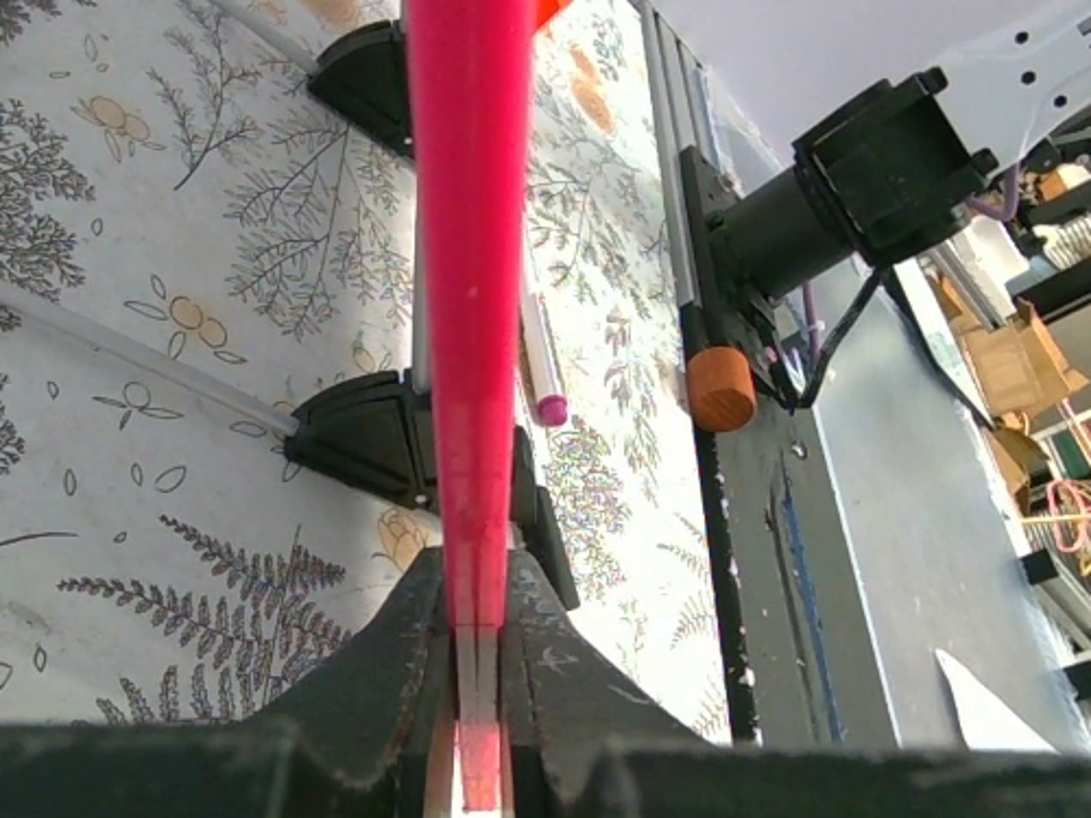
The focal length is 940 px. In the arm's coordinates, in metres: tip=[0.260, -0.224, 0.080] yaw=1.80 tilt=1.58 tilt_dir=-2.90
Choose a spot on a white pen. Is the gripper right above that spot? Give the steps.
White pen: pixel (540, 345)
Going straight down, the gripper lands at: (229, 715)
Error right in the image ≈ 0.091 m
Error up in the image ≈ 0.171 m
Image right, in the arm's axes = (cos(yaw), sin(yaw)) = (cos(1.80), sin(1.80)) = (-0.227, 0.974)
Image up, in the arm's axes = (-sin(yaw), cos(yaw)) = (-0.974, -0.227)
Move = error right × image right + error up × image up = 0.091 × (-0.227, 0.974) + 0.171 × (-0.974, -0.227) = (-0.187, 0.050) m
Target = tip + move = (0.260, -0.224) + (-0.187, 0.050) = (0.073, -0.174) m
Distance to move = √((-0.187)² + 0.050²) = 0.194 m
Lined up (within 0.02 m)? 0.194 ≥ 0.02, so no
